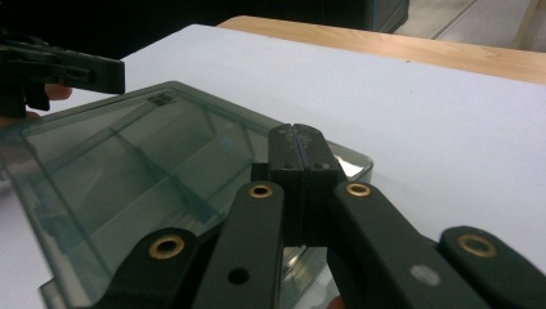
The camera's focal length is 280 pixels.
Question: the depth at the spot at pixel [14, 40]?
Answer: About 21.1 cm

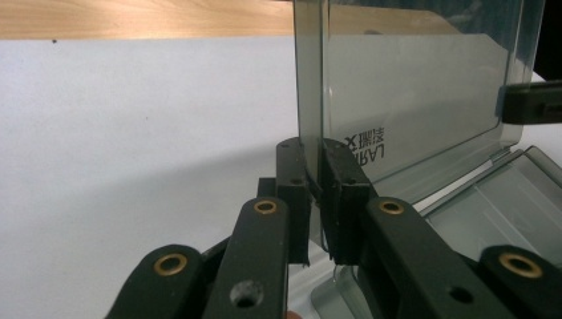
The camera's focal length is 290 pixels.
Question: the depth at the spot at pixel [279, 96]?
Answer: About 20.9 cm

